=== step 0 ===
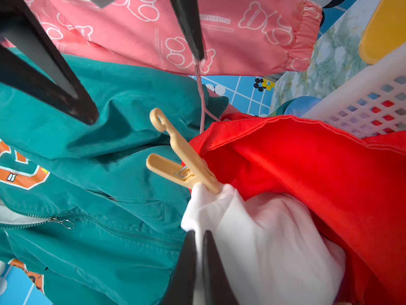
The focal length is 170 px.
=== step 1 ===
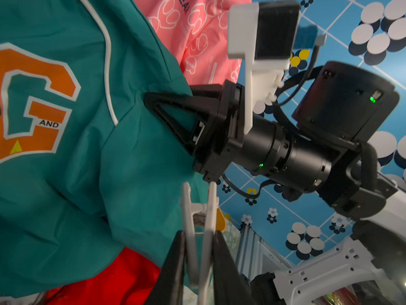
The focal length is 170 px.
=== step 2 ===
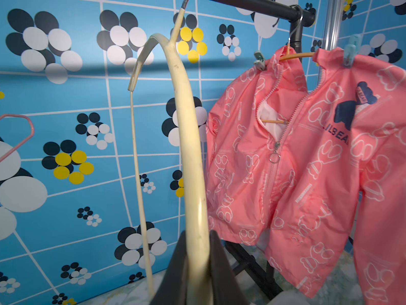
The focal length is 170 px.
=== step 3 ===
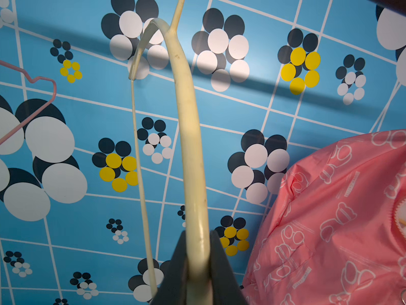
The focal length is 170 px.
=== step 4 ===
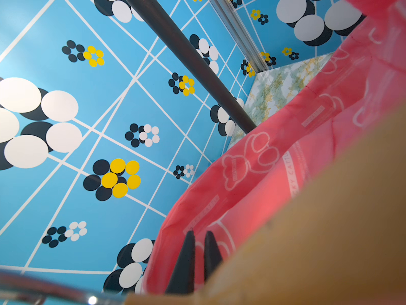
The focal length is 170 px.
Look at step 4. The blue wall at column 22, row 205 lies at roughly 12.0 inches from the camera.
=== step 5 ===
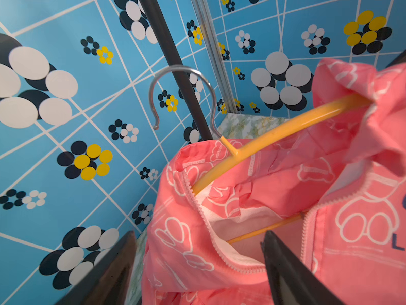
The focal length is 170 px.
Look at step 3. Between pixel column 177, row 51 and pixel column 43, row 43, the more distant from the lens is pixel column 43, row 43.
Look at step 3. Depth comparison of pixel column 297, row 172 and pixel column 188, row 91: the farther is pixel column 297, row 172.
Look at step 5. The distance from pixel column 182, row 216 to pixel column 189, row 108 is 8.1 inches.
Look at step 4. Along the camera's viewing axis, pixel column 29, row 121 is 11.6 inches out.
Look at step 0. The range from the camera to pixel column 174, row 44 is 7.8 inches.
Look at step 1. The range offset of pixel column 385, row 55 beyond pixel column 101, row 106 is 11.7 inches.
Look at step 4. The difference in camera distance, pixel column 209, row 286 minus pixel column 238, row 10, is -19.1 inches.
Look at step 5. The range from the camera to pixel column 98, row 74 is 15.9 inches.
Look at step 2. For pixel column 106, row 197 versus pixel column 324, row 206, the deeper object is pixel column 106, row 197.
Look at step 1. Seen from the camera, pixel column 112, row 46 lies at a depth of 5.9 inches.
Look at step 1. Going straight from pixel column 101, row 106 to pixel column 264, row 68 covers 6.0 inches.
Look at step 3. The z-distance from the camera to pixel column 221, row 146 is 15.7 inches.
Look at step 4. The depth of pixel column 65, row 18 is 12.0 inches.
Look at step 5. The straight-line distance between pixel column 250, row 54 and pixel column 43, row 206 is 29.5 inches.
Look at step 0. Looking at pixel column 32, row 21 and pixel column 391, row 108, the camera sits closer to pixel column 32, row 21.
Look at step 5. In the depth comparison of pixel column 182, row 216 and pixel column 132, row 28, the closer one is pixel column 182, row 216.
